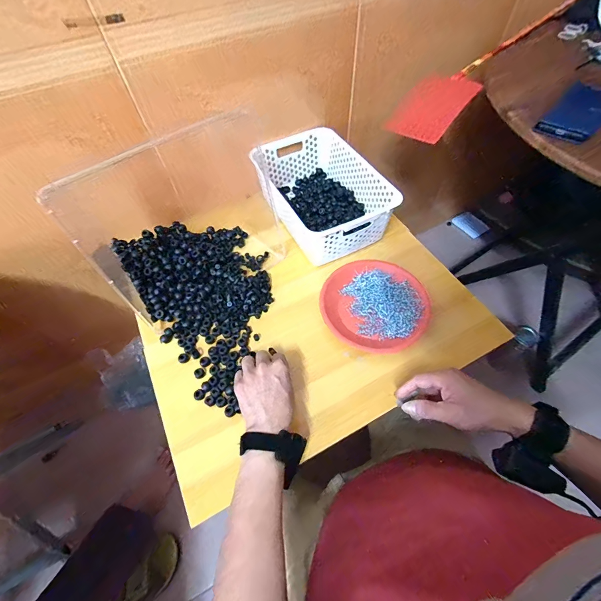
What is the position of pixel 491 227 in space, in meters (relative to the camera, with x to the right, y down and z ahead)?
(0.819, -0.314, 1.325)

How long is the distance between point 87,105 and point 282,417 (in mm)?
589

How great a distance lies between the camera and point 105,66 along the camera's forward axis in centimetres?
48.4

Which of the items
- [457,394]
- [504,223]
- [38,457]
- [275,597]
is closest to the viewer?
[275,597]

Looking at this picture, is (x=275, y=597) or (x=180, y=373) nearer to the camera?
(x=275, y=597)

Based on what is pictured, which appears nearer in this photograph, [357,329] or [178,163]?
[357,329]

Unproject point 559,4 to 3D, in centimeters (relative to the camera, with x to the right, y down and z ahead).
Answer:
(67.5, -77.1, 80.7)

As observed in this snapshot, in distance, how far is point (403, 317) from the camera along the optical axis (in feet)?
1.839

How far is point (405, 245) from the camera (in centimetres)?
70.3

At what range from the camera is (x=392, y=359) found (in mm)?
556

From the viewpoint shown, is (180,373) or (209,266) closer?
(180,373)

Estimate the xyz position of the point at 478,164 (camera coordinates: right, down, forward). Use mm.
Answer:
(682, -520, 1184)

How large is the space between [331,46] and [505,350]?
95.5cm

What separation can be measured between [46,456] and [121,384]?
0.242m

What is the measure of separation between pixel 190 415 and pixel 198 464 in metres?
0.072

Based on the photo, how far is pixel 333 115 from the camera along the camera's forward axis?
0.745m

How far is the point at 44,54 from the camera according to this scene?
0.444 meters

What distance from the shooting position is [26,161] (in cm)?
52.8

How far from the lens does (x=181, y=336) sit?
0.568 meters

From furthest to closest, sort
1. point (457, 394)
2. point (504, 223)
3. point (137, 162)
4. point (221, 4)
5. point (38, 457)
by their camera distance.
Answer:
point (504, 223)
point (38, 457)
point (137, 162)
point (221, 4)
point (457, 394)

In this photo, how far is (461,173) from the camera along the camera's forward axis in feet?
4.146

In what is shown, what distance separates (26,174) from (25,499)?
0.758 metres

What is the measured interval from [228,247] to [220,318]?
0.583 ft
